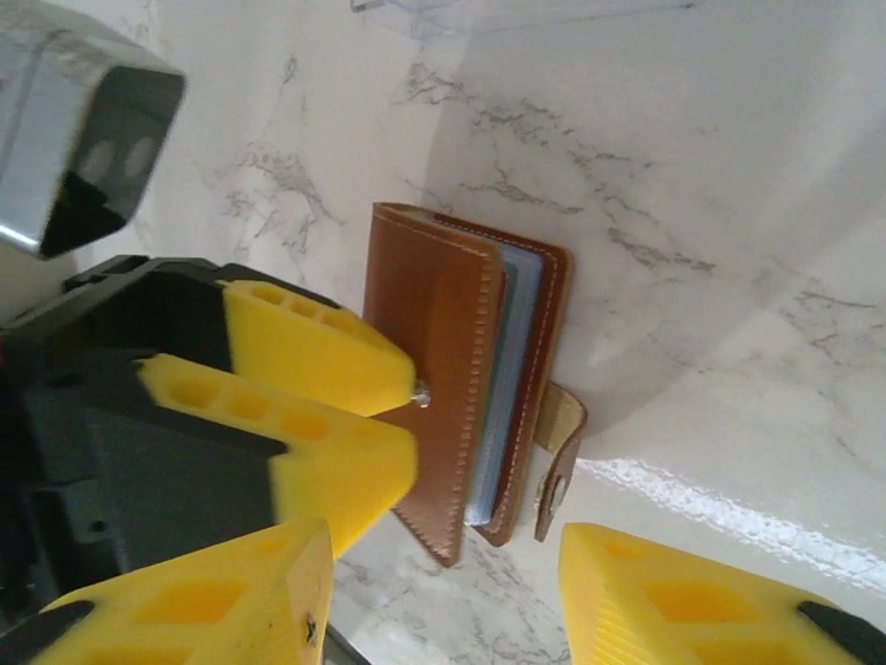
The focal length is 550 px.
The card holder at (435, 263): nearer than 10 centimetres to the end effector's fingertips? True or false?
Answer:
true
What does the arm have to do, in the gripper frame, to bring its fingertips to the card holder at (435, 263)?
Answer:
left by 0.4 centimetres; up by 2.6 centimetres; forward by 8.0 centimetres
